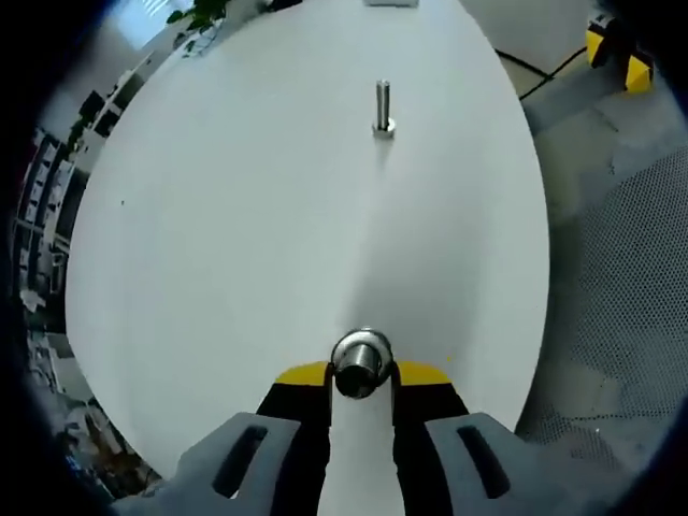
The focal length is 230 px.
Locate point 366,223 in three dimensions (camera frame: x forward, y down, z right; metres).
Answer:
(0.172, -0.030, 0.007)

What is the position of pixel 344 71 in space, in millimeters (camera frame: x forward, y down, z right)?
(208, -234, -16)

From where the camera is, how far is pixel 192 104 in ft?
0.779

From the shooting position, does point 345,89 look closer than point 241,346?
No

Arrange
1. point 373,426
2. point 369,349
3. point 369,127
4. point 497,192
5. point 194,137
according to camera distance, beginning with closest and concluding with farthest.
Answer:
point 369,349
point 373,426
point 497,192
point 369,127
point 194,137

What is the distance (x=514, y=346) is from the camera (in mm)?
145

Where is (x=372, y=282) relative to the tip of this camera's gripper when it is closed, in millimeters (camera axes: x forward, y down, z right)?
(40, -36, 14)

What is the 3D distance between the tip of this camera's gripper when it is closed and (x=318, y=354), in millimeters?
48

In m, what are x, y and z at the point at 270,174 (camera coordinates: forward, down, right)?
(0.189, -0.081, -0.080)

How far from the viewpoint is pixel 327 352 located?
0.522 ft

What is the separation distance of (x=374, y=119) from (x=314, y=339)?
20.2 centimetres

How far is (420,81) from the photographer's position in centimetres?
19.5

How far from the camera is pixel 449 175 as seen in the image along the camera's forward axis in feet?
0.567

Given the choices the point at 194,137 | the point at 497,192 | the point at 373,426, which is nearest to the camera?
the point at 373,426

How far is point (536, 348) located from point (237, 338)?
0.853 ft

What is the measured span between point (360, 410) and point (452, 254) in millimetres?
139

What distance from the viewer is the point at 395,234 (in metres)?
0.169

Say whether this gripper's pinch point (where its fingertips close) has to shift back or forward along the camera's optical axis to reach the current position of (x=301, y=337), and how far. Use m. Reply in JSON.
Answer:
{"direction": "forward", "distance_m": 0.038}

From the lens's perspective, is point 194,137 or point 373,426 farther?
point 194,137

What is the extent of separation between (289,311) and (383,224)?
3.84 inches

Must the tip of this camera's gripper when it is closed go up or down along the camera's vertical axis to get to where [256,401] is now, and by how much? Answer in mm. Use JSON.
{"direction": "down", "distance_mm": 70}

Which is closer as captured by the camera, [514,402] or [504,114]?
[514,402]

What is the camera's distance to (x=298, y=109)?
201 mm

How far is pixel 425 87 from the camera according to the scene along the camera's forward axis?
0.193 m

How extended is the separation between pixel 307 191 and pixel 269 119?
11.5 centimetres

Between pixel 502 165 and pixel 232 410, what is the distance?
13.53 inches

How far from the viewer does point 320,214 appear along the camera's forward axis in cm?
17.7
